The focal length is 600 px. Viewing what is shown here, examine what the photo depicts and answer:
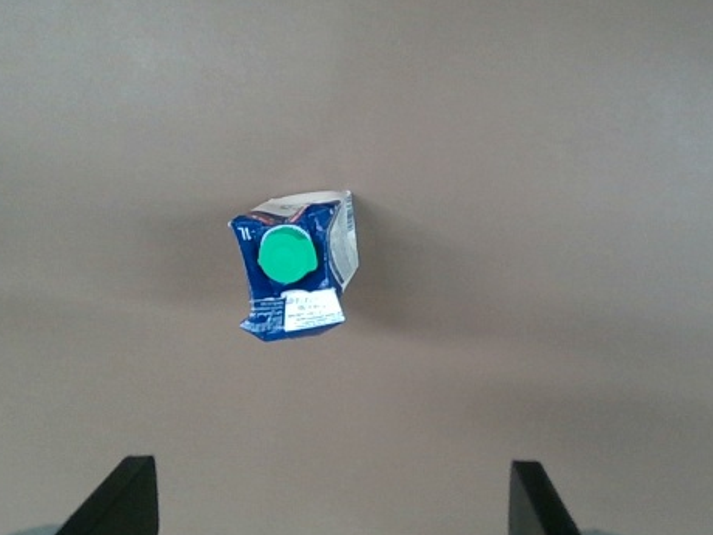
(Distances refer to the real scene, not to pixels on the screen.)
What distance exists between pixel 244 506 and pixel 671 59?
575 millimetres

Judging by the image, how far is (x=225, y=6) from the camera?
1.682 feet

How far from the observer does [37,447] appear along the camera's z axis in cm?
59.8

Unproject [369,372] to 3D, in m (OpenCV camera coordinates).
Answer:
(0.013, 0.099, 0.568)

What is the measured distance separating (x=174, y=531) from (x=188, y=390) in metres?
0.151

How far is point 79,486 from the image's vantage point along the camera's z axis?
604mm

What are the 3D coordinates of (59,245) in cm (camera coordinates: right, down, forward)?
(-27.3, -2.0, 55.9)

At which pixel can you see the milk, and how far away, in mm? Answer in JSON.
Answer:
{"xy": [290, 278], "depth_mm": 353}

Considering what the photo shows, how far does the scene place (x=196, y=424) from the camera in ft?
1.924

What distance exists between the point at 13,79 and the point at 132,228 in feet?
0.539

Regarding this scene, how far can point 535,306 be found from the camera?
0.548 m

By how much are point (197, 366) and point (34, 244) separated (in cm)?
18.7

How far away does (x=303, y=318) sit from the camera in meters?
0.357

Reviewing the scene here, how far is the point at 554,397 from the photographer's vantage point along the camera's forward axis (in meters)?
0.564

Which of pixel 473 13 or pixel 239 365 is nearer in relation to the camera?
pixel 473 13

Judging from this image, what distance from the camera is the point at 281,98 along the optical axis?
52.5cm

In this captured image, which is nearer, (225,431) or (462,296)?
(462,296)

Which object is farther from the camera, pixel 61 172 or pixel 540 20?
pixel 61 172
